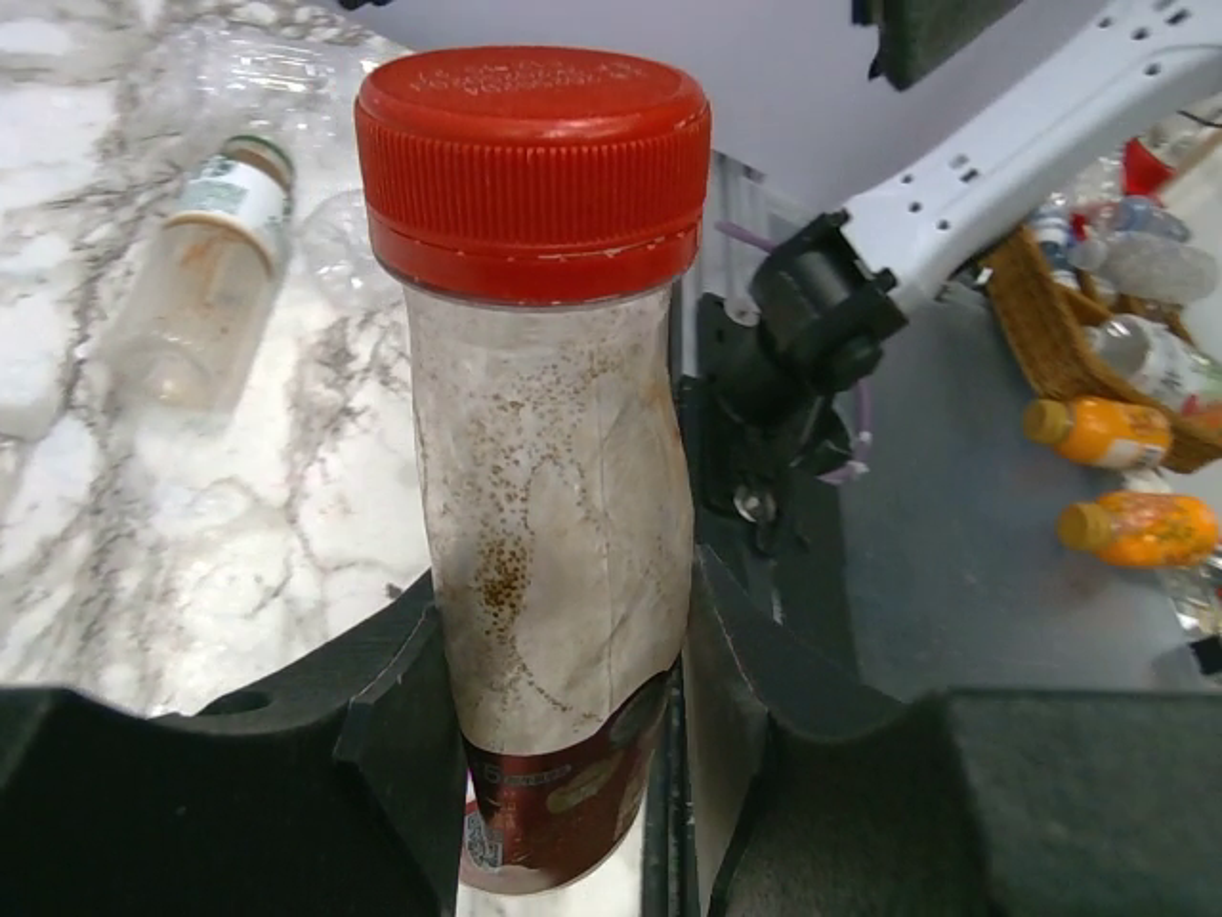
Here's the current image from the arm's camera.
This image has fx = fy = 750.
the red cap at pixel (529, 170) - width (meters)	0.04
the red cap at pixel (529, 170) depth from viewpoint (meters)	0.07
